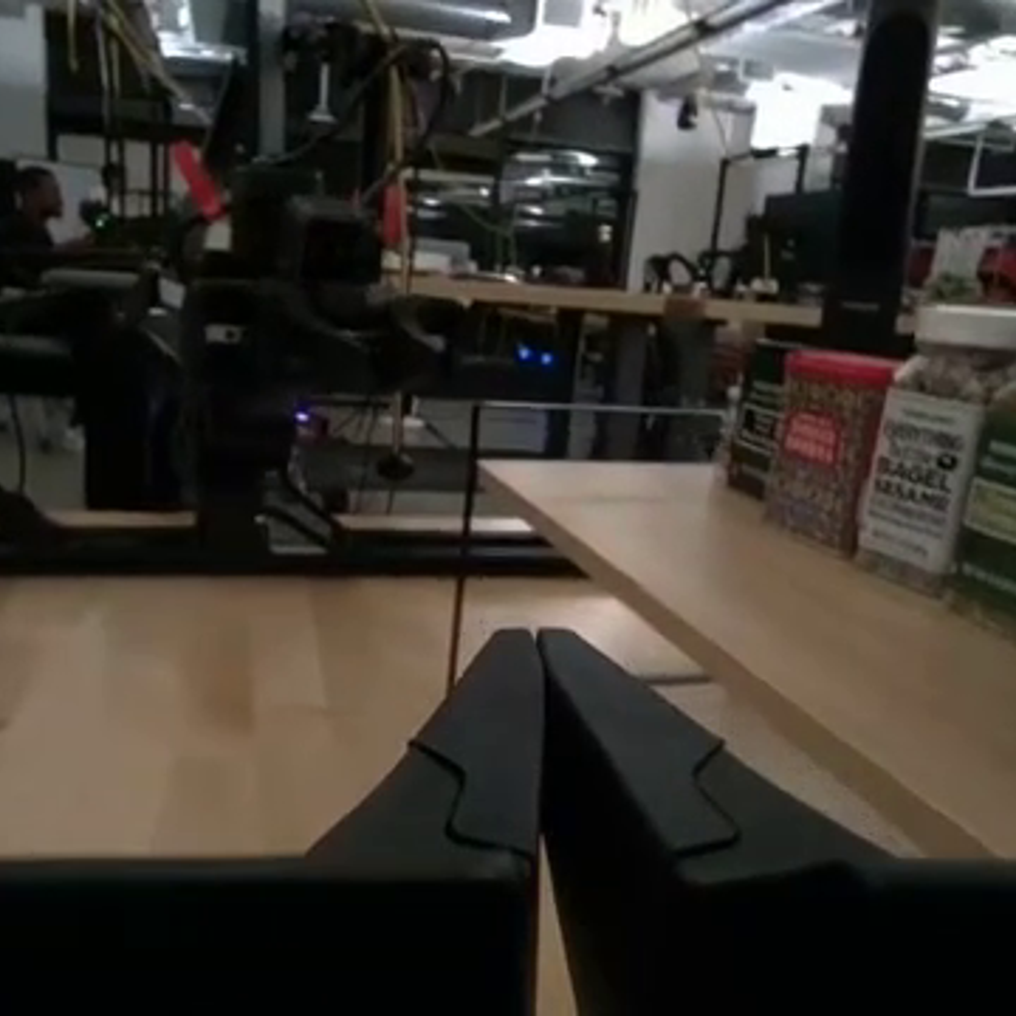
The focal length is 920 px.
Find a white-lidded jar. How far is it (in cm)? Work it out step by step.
Position in the image: (927, 461)
Opposite edges: (890, 576), (978, 305)
Apparent size = √((978 − 890)² + (576 − 305)²) = 285 px
True size ≈ 10.5 cm
Depth = focal length × true size / apparent size = 920 × 10.5 / 285 = 33.9 cm
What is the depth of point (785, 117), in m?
5.13
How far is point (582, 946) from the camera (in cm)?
8.3
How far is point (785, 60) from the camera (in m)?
5.05
